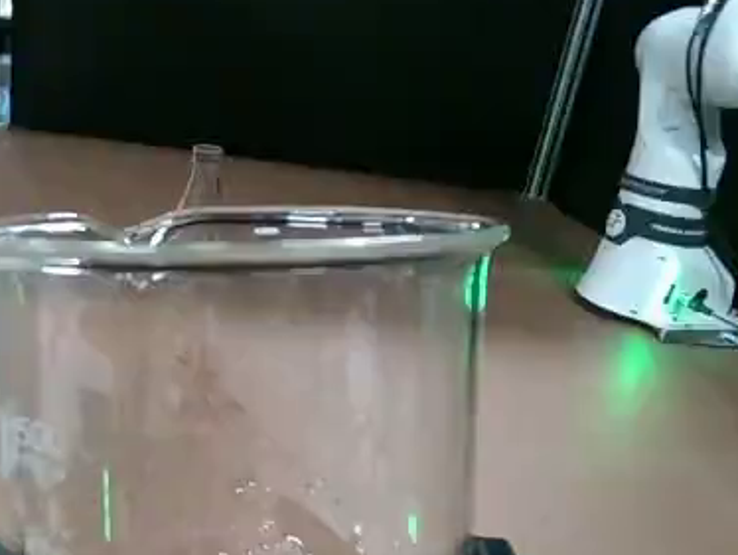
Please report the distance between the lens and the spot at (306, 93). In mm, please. 1578 millimetres
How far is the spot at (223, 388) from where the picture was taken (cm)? 11.6 centimetres
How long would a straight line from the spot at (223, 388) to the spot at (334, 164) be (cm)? 155.2 centimetres
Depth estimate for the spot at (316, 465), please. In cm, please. 12.2 centimetres
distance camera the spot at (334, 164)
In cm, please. 164.5 centimetres
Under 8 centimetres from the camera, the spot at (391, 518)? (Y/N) N
